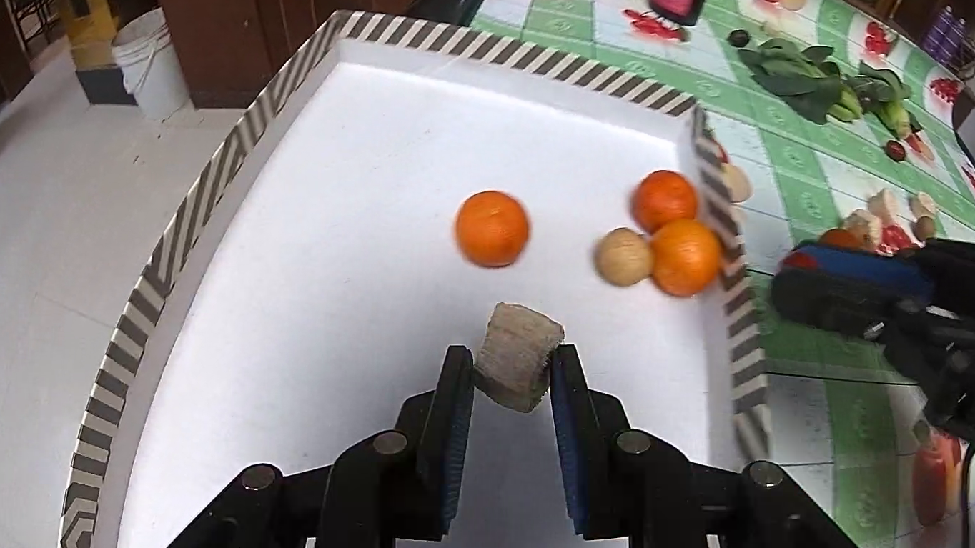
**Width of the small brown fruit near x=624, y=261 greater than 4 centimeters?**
No.

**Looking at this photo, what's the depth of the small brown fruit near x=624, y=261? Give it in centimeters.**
17.7 centimeters.

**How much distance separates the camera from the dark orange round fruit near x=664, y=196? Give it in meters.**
0.196 meters.

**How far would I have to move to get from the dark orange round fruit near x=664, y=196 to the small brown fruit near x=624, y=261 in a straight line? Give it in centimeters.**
4.3 centimeters.

